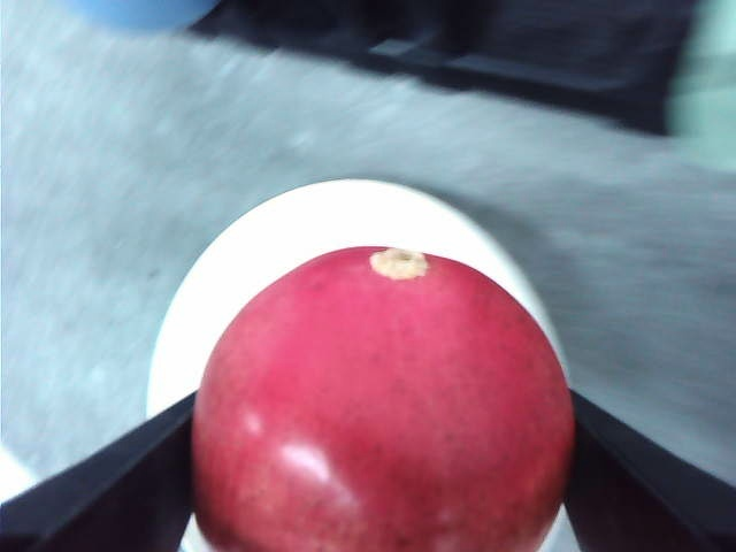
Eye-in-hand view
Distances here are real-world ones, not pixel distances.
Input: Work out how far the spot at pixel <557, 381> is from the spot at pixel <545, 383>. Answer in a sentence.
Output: It comes to 0.004 meters.
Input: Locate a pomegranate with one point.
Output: <382, 403>
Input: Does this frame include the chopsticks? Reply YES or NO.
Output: NO
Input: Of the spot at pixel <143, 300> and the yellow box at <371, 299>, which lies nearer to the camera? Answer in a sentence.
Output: The camera can't see the yellow box from here.
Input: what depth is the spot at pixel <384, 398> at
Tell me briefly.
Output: Roughly 0.074 meters.
